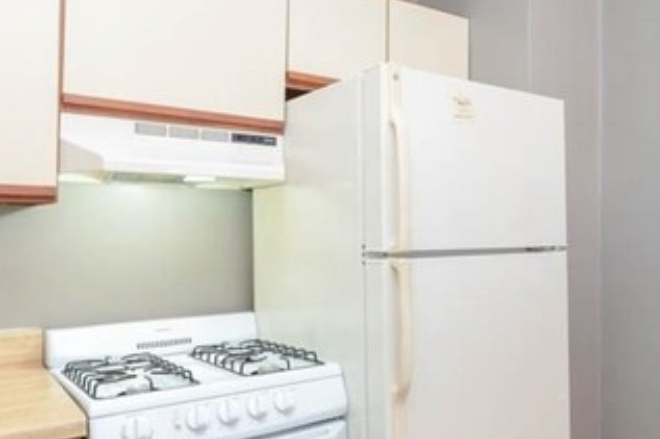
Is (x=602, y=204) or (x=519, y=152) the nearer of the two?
(x=519, y=152)

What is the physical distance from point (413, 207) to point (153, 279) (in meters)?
1.04

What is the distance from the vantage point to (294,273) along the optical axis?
2.13m

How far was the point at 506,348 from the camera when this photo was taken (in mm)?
1901

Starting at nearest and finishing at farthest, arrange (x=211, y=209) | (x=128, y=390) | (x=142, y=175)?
(x=128, y=390) < (x=142, y=175) < (x=211, y=209)

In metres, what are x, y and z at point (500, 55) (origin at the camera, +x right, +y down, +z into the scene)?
(0.67, -0.64, 2.42)

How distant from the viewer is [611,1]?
248 cm

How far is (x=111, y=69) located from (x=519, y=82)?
1.38 metres

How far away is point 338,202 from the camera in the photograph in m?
1.89

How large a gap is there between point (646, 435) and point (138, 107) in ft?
6.96

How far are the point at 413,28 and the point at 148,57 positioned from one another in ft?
3.24

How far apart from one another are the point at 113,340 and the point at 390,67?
4.08 ft

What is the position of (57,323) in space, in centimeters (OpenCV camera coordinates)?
(-83, 33, 216)

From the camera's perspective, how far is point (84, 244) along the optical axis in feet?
7.26

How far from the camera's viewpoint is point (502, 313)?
1.89 metres

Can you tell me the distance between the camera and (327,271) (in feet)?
6.38

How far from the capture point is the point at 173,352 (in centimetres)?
225

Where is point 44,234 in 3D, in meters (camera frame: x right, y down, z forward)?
(-0.86, 0.05, 2.16)

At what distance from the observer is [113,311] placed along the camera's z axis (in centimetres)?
225

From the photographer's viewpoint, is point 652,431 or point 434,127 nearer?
point 434,127

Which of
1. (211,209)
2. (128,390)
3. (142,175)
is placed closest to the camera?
(128,390)

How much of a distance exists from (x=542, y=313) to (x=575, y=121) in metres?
0.87

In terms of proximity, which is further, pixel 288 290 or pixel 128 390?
pixel 288 290
